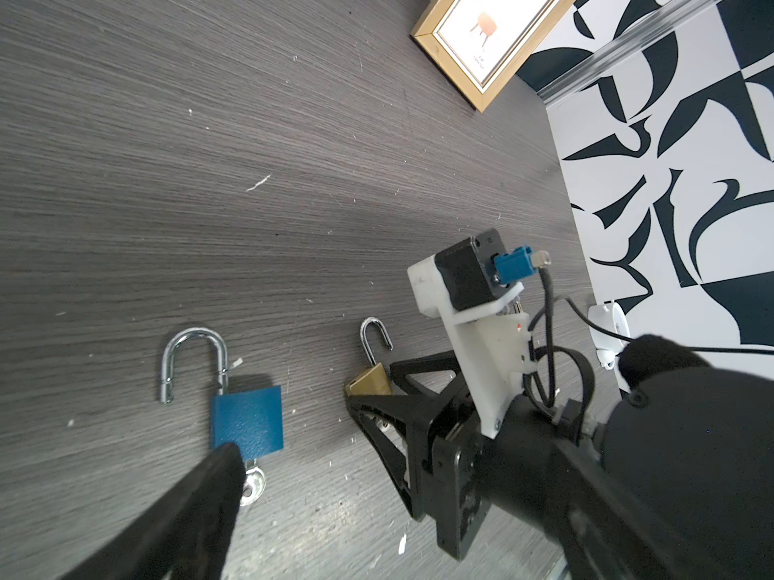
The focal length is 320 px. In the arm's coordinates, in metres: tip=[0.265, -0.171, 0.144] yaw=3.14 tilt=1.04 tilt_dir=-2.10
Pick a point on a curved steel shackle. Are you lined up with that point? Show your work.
Curved steel shackle: pixel (197, 331)
Spot straight below the gripper: (247, 442)
Error right in the picture ≈ -0.033 m
Error up in the picture ≈ 0.054 m
Picture right, in the arm's axes = (cos(yaw), sin(yaw)) = (cos(3.14), sin(3.14)) = (-1.000, 0.002)
Picture up, in the arm's axes = (-sin(yaw), cos(yaw)) = (-0.002, -1.000)
Move = error right × picture right + error up × picture up = -0.033 × (-1.000, 0.002) + 0.054 × (-0.002, -1.000) = (0.033, -0.054) m
New position = tip + move = (0.265, -0.171) + (0.033, -0.054) = (0.298, -0.225) m
Length of the move = √(0.033² + (-0.054)²) = 0.063 m
Lined up (within 0.02 m)? 0.063 ≥ 0.02, so no
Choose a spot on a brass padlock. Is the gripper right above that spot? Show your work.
Brass padlock: pixel (371, 383)
Spot straight below the gripper: (247, 442)
Error right in the picture ≈ 0.089 m
Error up in the picture ≈ 0.033 m
Picture right, in the arm's axes = (cos(yaw), sin(yaw)) = (cos(3.14), sin(3.14)) = (-1.000, 0.002)
Picture up, in the arm's axes = (-sin(yaw), cos(yaw)) = (-0.002, -1.000)
Move = error right × picture right + error up × picture up = 0.089 × (-1.000, 0.002) + 0.033 × (-0.002, -1.000) = (-0.089, -0.033) m
New position = tip + move = (0.265, -0.171) + (-0.089, -0.033) = (0.176, -0.204) m
Length of the move = √((-0.089)² + (-0.033)²) = 0.095 m
Lined up (within 0.02 m)? 0.095 ≥ 0.02, so no
